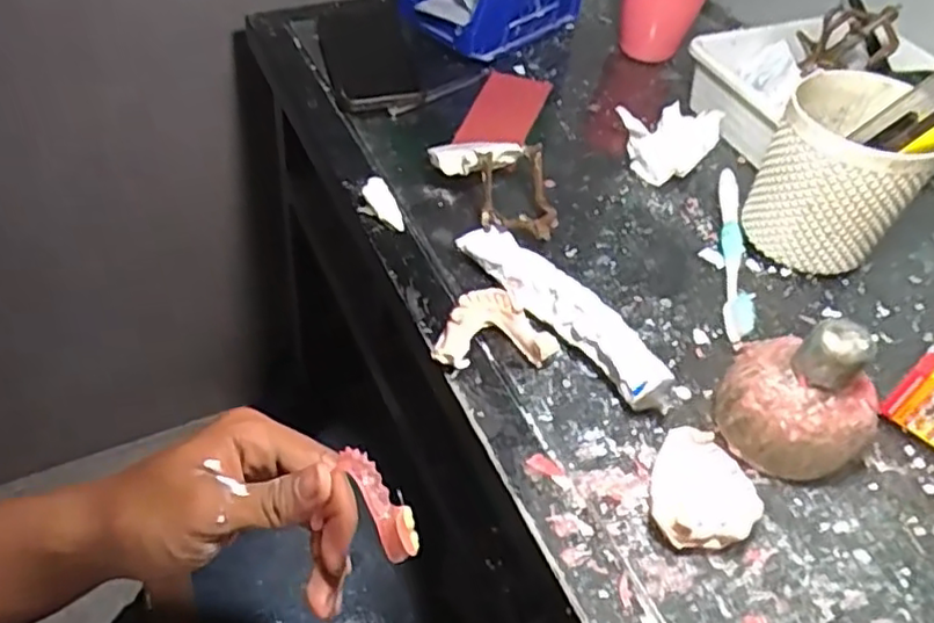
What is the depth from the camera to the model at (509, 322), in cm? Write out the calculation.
Opposite edges: (430, 352), (560, 348)
Actual size across the line of sight ≈ 8.3 cm
Apparent size = √((560 − 430)² + (352 − 348)²) = 130 px
Focal length ≈ 750 px
Distance = focal length × actual size ÷ apparent size = 750 × 8.3 ÷ 130 = 47.9 cm
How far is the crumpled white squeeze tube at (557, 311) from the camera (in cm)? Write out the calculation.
Opposite edges: (477, 229), (670, 405)
Actual size across the line of sight ≈ 17.2 cm
Apparent size = √((670 − 477)² + (405 − 229)²) = 261 px
Distance = focal length × actual size ÷ apparent size = 750 × 17.2 ÷ 261 = 49.4 cm
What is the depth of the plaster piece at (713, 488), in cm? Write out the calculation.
Opposite edges: (706, 431), (707, 549)
Actual size across the line of sight ≈ 6.4 cm
Apparent size = √((707 − 706)² + (549 − 431)²) = 118 px
Distance = focal length × actual size ÷ apparent size = 750 × 6.4 ÷ 118 = 40.7 cm
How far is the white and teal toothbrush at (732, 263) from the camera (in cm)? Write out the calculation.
Opposite edges: (724, 168), (741, 340)
Actual size across the line of sight ≈ 12.6 cm
Apparent size = √((741 − 724)² + (340 − 168)²) = 173 px
Distance = focal length × actual size ÷ apparent size = 750 × 12.6 ÷ 173 = 54.6 cm
